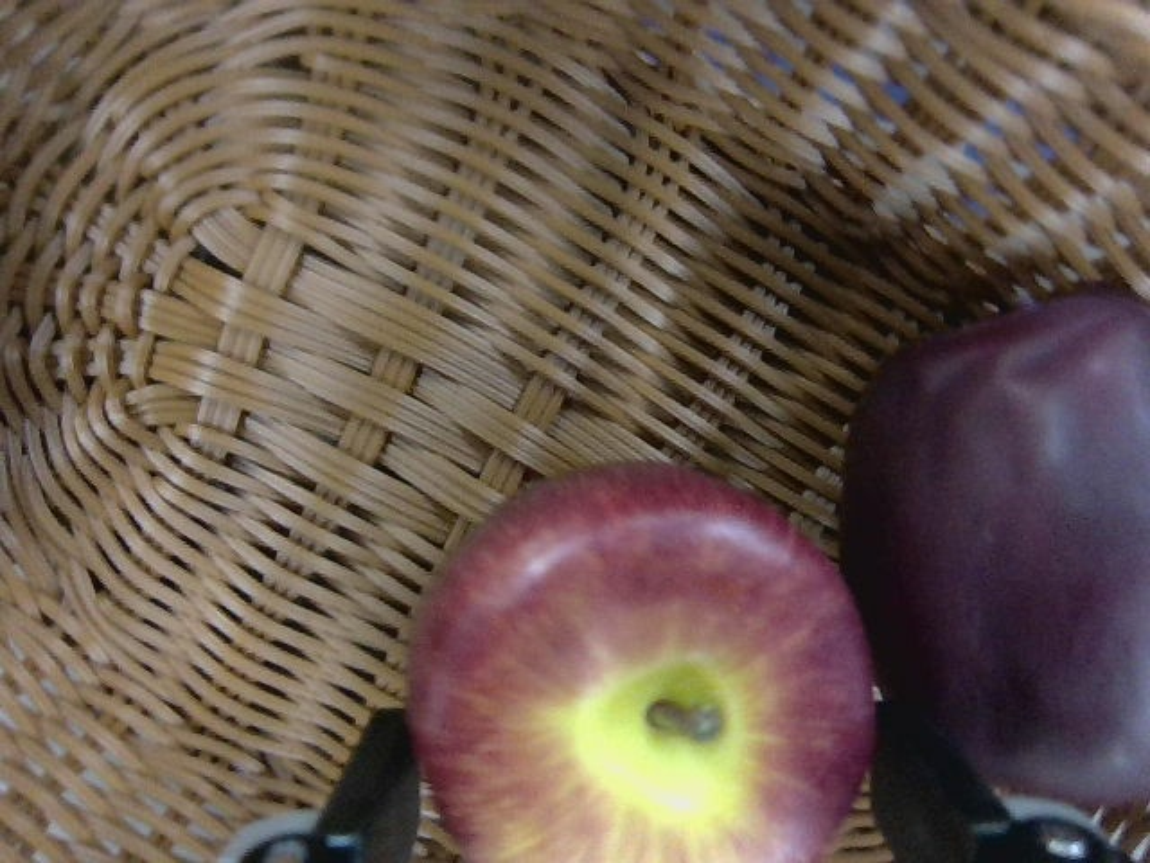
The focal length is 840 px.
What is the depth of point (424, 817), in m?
0.181
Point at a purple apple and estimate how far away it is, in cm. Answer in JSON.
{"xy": [640, 657], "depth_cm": 12.5}
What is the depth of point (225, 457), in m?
0.177
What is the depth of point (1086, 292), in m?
0.141
